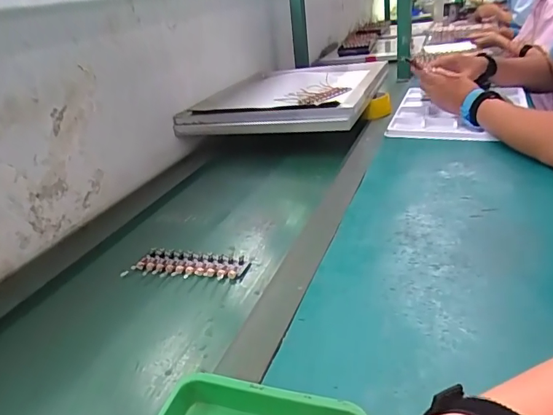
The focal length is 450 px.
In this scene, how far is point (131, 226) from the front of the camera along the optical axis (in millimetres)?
748

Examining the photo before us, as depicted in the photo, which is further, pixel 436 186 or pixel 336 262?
pixel 436 186

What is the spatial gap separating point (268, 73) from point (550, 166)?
3.160 ft

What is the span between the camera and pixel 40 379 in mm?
466

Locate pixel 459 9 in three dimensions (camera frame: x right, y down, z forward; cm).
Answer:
(91.8, -99.5, 227.5)

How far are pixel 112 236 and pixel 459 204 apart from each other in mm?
543

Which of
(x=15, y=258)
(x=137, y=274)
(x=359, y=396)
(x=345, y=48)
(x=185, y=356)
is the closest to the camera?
(x=359, y=396)

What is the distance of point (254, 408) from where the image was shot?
375 millimetres

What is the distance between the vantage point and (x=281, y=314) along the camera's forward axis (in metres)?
0.502

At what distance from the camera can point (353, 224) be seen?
2.138ft

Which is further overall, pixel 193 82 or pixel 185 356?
pixel 193 82

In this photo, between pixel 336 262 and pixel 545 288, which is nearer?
pixel 545 288

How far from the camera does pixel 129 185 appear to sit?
102.1cm

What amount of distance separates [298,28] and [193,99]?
88.6cm

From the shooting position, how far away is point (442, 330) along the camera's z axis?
1.484 feet

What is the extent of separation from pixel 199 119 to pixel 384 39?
4.847 ft

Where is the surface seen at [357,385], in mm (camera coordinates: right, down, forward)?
(72, 158, 403)

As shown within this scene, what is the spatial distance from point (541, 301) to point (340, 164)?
0.508m

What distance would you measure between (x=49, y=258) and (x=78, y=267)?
0.086 metres

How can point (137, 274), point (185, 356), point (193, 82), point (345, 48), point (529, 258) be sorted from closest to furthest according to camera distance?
point (185, 356) < point (529, 258) < point (137, 274) < point (193, 82) < point (345, 48)

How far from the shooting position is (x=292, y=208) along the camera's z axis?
1012mm

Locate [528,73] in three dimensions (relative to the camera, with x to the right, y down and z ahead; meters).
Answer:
(0.602, -0.321, 1.083)

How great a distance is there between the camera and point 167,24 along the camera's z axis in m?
1.047
